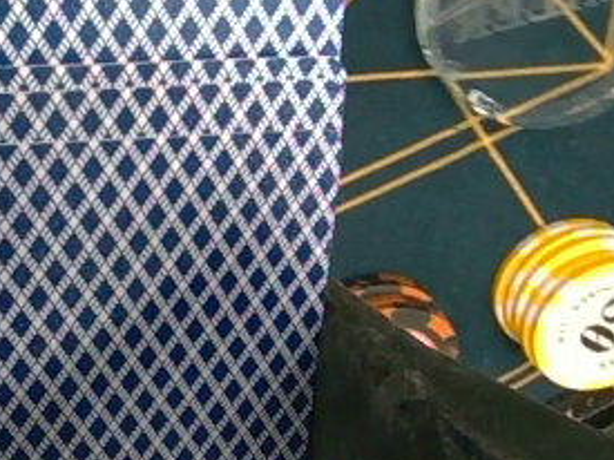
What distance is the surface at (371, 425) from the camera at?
106 millimeters
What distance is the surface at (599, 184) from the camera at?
272 millimeters
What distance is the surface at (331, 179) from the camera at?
120 millimeters
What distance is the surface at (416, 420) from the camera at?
94 millimeters
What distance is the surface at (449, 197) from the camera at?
261 millimeters
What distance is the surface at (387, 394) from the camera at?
102 millimeters
